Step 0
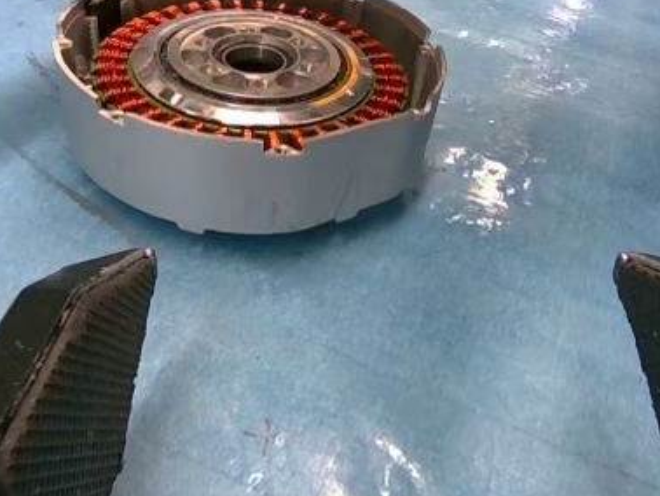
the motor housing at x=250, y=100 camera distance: 151 mm
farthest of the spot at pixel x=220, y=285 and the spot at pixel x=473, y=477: the spot at pixel x=220, y=285
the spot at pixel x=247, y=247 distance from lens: 155 mm
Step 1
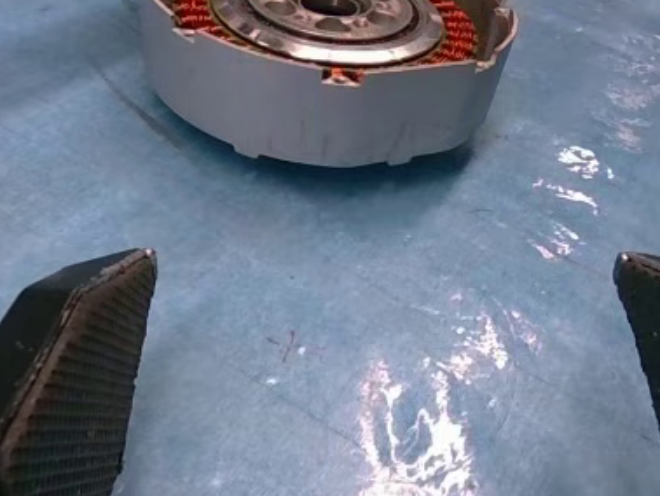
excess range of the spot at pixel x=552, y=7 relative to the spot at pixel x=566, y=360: 133 mm
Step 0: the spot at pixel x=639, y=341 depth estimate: 102 mm
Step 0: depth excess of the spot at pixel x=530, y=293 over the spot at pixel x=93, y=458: 74 mm
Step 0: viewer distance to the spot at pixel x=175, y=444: 118 mm
